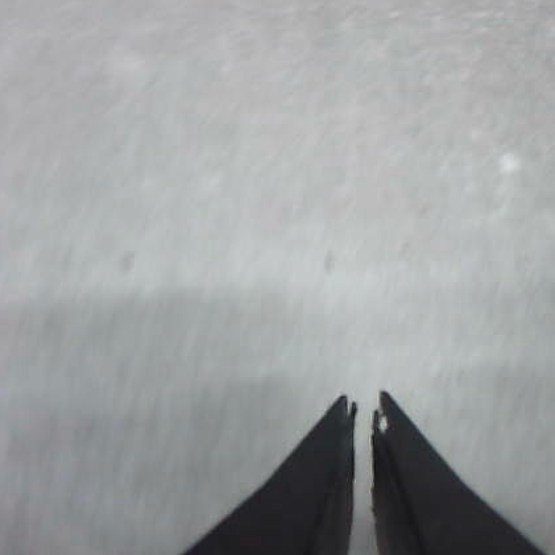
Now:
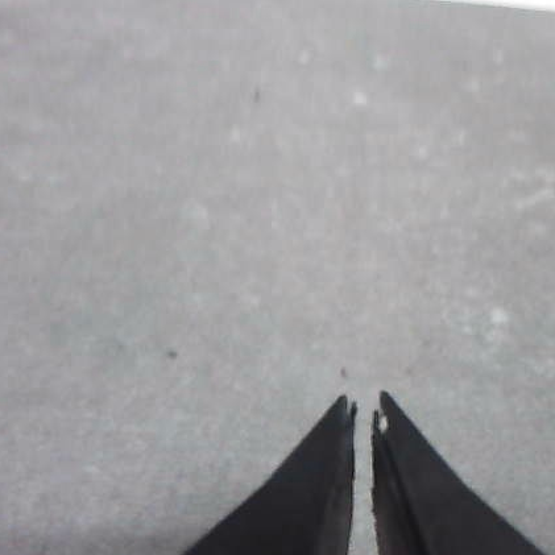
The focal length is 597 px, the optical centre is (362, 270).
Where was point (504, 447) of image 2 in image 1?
[516, 333]
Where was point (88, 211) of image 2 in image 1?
[0, 78]
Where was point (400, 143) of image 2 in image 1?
out of view
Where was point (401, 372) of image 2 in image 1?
[394, 253]
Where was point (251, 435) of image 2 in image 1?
[228, 352]
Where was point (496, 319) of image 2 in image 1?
[506, 168]
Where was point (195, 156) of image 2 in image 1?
out of view
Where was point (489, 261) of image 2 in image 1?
[498, 86]
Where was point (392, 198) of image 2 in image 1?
[373, 8]
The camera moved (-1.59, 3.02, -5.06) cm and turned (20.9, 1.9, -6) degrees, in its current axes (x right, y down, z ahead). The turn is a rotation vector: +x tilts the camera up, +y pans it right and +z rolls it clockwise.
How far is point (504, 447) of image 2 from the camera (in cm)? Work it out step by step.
Same point in image 1: (516, 333)
Lens distortion: small
Without the rotation = (516, 333) rotated by (-20.9, -1.9, 6) degrees = (491, 589)
Shift in y = 589 − 447 = 142 px
Pixels from centre = 589 − 270 = 319 px
Depth = (focal length × move down − pixels from centre × move ahead) / shift = (597 × 3.02 − 319 × (-5.06)) / 142 = (1802.94 − (-1614.14)) / 142 = 3417.08 / 142 = 24.1 cm
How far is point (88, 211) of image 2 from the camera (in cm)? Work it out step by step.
Same point in image 1: (0, 78)
Lens distortion: small
Without the rotation = (0, 78) rotated by (-20.9, -1.9, 6) degrees = (5, 264)
Shift in x = 5 − 88 = -83 px
Pixels from centre = 5 − 362 = -357 px
Depth = (focal length × move right − pixels from centre × move ahead) / shift = (597 × (-1.59) − (-357) × (-5.06)) / (-83) = (-949.23 − 1806.42) / (-83) = -2755.65 / (-83) = 33.2 cm
